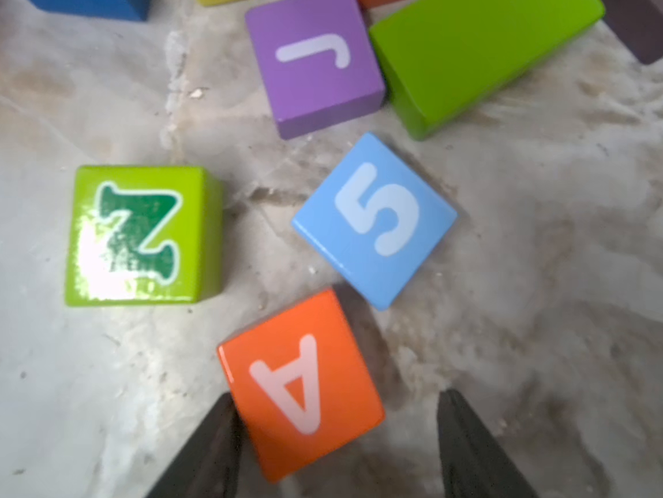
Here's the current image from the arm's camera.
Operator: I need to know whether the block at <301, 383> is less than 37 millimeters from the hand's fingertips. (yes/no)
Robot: Yes
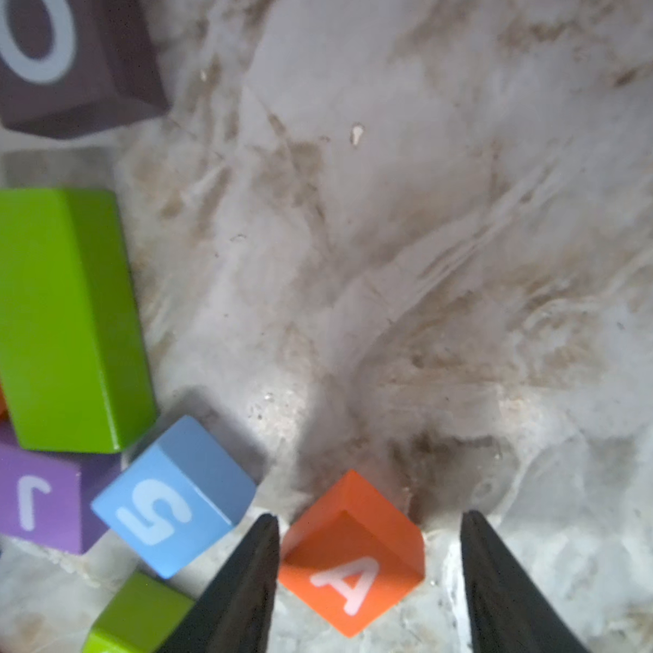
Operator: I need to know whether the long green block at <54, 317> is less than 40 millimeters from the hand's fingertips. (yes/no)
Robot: No
